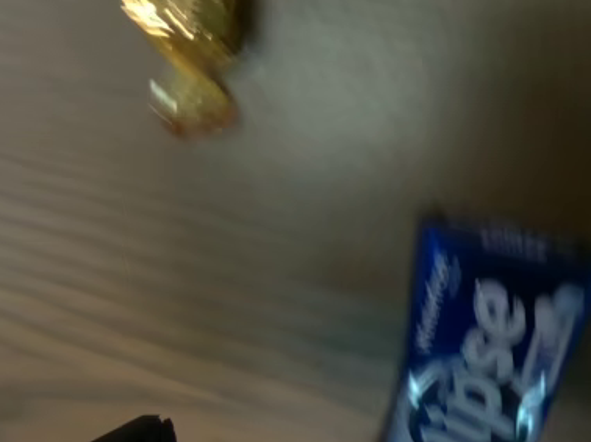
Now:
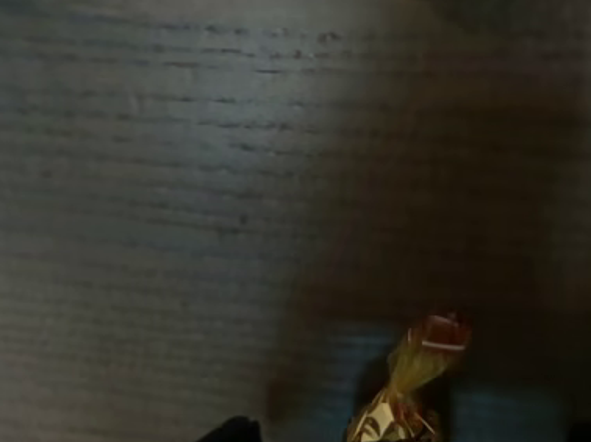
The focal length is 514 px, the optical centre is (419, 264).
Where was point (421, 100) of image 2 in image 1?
out of view
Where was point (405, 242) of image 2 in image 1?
out of view
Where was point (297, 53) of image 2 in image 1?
out of view
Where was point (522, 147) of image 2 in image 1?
out of view
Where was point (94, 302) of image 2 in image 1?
out of view
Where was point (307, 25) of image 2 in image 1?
out of view
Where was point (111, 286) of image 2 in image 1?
out of view
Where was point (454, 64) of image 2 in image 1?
out of view
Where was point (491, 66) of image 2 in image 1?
out of view
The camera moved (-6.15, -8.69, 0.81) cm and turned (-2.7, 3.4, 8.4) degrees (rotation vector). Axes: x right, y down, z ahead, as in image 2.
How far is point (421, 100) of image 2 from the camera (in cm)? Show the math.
In image 1: out of view, so can't triangulate
Depth by eye ≈ 8.1 cm
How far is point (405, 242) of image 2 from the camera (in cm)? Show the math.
In image 1: out of view, so can't triangulate
Depth by eye ≈ 8.9 cm
